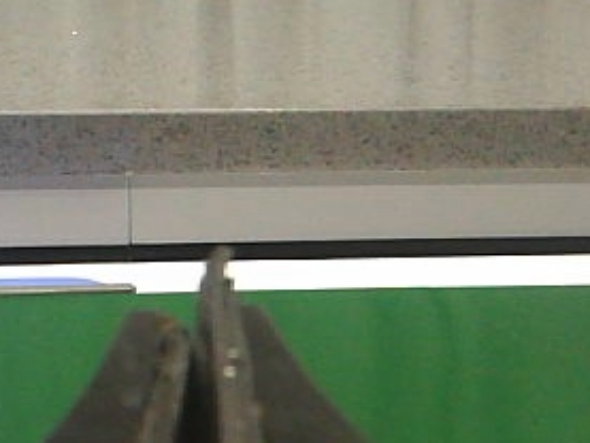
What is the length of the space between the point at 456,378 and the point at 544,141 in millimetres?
276

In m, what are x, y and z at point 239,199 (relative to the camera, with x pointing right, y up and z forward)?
(-0.034, 0.013, 0.634)

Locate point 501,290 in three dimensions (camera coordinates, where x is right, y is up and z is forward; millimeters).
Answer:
(88, -29, 463)

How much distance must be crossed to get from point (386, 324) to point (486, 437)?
0.258 ft

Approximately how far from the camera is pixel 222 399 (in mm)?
95

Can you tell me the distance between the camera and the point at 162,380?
0.10m

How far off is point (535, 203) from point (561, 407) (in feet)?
0.97

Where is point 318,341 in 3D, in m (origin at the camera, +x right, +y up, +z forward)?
(0.009, -0.047, 0.416)

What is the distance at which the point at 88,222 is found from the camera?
0.62 m

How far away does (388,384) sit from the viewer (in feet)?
1.28

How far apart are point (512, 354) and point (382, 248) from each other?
25.4 cm

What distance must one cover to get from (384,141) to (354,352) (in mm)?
237

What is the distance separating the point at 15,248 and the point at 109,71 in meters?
0.14

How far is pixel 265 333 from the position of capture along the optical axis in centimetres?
10.9

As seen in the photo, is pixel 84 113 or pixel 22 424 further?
pixel 84 113

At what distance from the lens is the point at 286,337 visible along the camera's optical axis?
1.367ft

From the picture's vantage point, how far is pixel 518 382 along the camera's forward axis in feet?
1.30

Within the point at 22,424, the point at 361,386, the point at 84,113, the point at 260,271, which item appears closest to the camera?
the point at 22,424

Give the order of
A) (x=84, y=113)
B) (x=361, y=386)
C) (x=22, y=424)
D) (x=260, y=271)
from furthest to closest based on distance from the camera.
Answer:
(x=260, y=271)
(x=84, y=113)
(x=361, y=386)
(x=22, y=424)

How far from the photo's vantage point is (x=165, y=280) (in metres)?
0.61

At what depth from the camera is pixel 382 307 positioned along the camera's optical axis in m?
0.44

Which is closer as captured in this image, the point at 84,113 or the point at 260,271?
the point at 84,113
